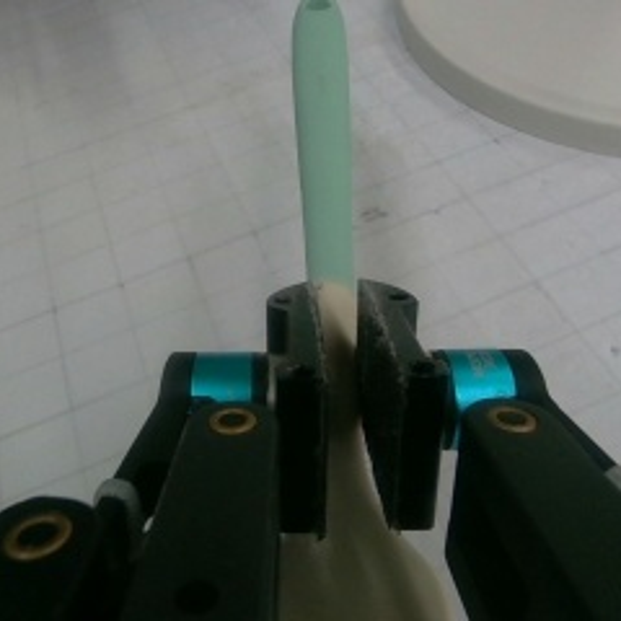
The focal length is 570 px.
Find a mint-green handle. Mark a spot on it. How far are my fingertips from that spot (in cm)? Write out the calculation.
Where the fingertips would meet: pixel (324, 342), depth ≈ 11.2 cm
Mint-green handle: pixel (319, 45), depth ≈ 14.3 cm
Ahead = object depth - fingertip depth = 14.3 - 11.2 = 3.1 cm
Right of the fingertips ≈ 0.1 cm
Down from the fingertips ≈ -7.4 cm
Total distance = sqrt(ahead^2 + right^2 + down^2) = sqrt(3.1^2 + 0.1^2 + (-7.4)^2) = 8.0 cm
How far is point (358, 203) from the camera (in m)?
0.195
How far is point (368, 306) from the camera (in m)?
0.096
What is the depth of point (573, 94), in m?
0.195
